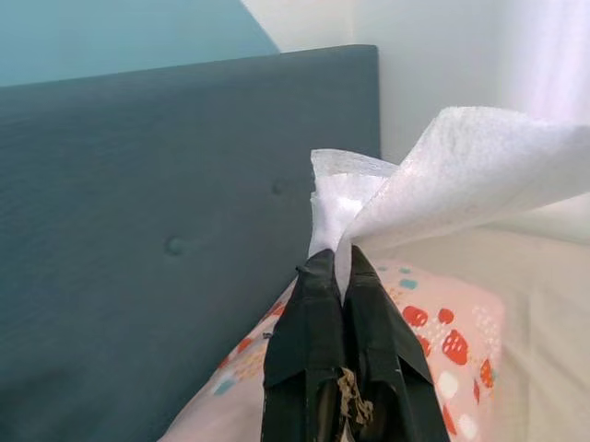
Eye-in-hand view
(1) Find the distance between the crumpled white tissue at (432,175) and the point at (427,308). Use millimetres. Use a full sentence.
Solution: Measured in 3D, the distance from the crumpled white tissue at (432,175) to the point at (427,308) is 432 millimetres.
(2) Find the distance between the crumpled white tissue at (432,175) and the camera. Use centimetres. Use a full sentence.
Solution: The range from the camera to the crumpled white tissue at (432,175) is 7.9 centimetres.
